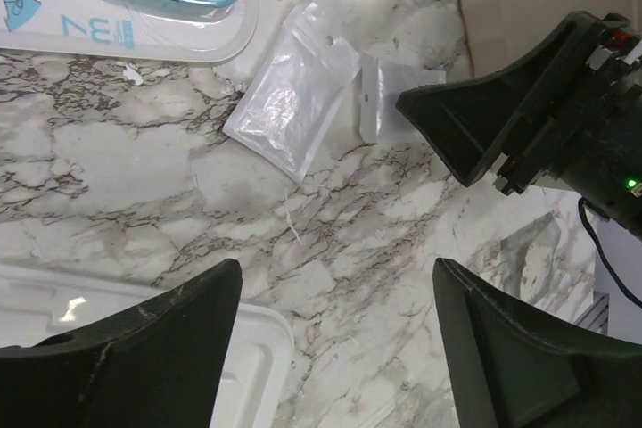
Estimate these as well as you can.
is the beige bin @ column 510, row 24 on the left of the claw? Write 1 for yes and 0 for no. 0
Looking at this wrist camera image, in which direction, left or right, would the lid @ column 35, row 303 have to be shifted to sit in line with the gripper? right
Does the beige bin @ column 510, row 24 lie farther from the camera than the lid @ column 35, row 303, or closer to it? farther
To place the beige bin @ column 510, row 24 at the lid @ column 35, row 303, would a person move it down or up in the picture? down
